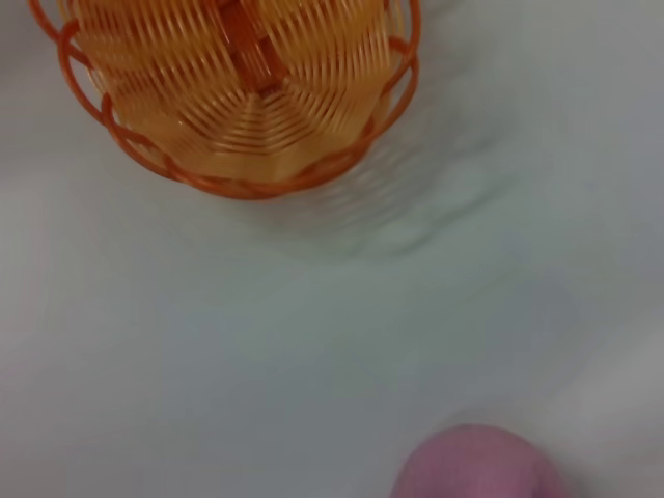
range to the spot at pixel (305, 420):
21.7 cm
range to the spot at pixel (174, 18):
24.2 cm
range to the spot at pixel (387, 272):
22.8 cm
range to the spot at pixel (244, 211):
23.6 cm
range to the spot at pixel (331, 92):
22.9 cm
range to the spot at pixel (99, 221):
23.7 cm
